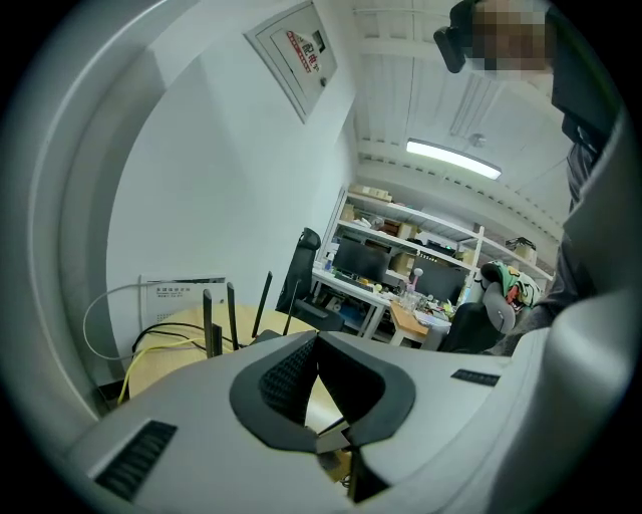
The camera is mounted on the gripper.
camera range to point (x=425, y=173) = 217.9cm
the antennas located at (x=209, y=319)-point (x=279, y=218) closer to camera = the antennas located at (x=209, y=319)
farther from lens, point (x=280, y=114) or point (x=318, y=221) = point (x=318, y=221)
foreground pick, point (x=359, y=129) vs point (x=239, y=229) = point (x=239, y=229)
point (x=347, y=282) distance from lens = 159.7cm
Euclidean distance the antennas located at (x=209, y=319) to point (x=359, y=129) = 273.9cm
